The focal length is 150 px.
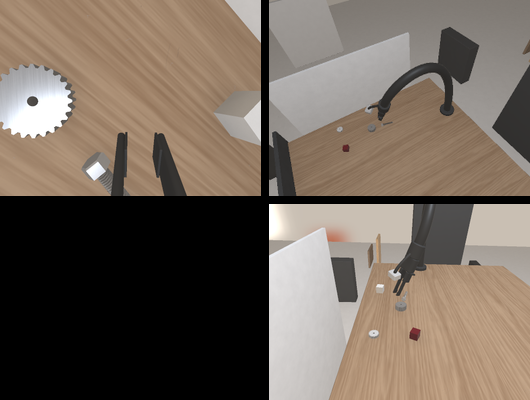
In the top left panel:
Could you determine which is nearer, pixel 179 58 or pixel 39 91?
pixel 39 91

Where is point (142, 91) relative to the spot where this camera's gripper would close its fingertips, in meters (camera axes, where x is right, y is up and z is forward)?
(0.004, 0.039, 0.030)

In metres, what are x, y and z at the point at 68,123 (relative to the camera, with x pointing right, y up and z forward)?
(-0.052, -0.021, 0.128)

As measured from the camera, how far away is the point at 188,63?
0.488 ft

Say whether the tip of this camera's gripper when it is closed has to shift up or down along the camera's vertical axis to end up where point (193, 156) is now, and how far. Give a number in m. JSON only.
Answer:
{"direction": "down", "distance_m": 0.024}

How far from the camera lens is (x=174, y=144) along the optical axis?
0.487 feet

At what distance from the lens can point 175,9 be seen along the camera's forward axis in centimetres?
14.4

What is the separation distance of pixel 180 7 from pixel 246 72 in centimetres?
9.7

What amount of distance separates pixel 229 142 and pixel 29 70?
0.19m

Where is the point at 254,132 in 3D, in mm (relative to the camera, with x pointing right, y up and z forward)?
(101, -28, 126)

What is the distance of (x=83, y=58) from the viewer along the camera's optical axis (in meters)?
0.13

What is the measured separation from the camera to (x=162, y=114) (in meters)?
0.14

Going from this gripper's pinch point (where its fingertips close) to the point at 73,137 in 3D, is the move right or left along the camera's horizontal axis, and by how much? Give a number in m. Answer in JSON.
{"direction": "left", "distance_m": 0.055}

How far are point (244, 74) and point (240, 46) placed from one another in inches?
1.13

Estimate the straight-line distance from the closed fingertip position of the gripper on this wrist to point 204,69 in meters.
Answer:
0.10

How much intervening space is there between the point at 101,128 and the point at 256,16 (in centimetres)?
56.0

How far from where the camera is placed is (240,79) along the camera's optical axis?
162mm

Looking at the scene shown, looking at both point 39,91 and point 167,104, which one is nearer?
point 39,91

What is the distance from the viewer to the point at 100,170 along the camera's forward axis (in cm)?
11.6

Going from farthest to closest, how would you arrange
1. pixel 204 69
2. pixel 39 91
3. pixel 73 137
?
pixel 204 69 > pixel 73 137 > pixel 39 91

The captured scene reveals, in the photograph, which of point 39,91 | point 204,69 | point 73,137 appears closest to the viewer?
point 39,91

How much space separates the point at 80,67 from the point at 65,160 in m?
0.08

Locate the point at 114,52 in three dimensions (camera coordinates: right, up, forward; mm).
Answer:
(-14, 39, 134)

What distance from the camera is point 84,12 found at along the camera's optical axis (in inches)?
5.03

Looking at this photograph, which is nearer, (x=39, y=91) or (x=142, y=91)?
(x=39, y=91)

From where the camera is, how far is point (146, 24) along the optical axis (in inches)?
5.46

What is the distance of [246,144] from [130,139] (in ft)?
0.42
